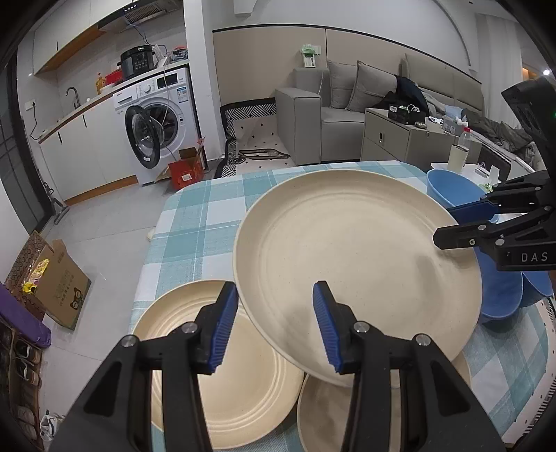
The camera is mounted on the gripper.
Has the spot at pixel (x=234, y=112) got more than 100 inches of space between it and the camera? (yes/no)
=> no
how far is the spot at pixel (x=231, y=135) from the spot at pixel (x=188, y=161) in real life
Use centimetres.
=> 84.4
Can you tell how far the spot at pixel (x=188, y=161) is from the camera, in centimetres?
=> 123.6
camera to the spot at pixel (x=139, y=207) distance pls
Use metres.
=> 1.297
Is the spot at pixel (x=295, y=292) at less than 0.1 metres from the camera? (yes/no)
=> no
